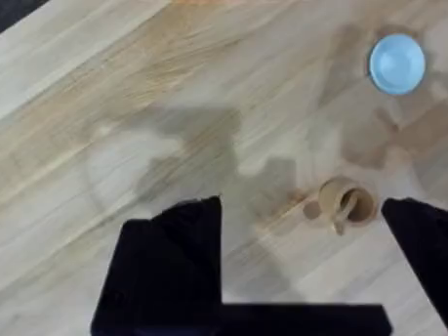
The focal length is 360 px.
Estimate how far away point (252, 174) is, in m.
0.493
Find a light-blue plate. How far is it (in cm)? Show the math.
Location: (396, 57)
Endpoints: (397, 34), (397, 94)
Apparent size = 94 − 34 = 60 px
Real size ≈ 8.1 cm
Depth = focal length × real size ÷ apparent size = 360 × 8.1 ÷ 60 = 48.6 cm
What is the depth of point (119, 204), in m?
0.479
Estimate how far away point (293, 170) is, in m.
0.497
